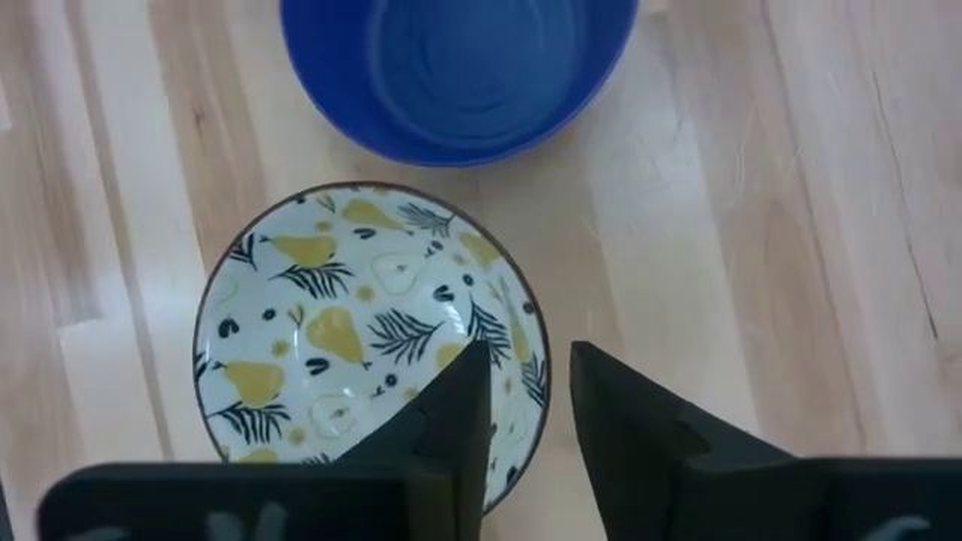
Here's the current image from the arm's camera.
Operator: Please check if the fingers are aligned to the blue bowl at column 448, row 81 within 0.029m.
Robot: No
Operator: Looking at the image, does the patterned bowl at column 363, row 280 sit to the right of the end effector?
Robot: No
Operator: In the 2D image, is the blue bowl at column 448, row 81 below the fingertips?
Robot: No
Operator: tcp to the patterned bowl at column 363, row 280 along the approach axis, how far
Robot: 6.8cm
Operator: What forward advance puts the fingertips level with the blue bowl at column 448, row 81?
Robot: 11.9cm
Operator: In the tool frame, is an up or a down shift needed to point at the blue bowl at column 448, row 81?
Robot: Up
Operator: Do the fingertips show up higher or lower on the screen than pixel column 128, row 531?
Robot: Higher
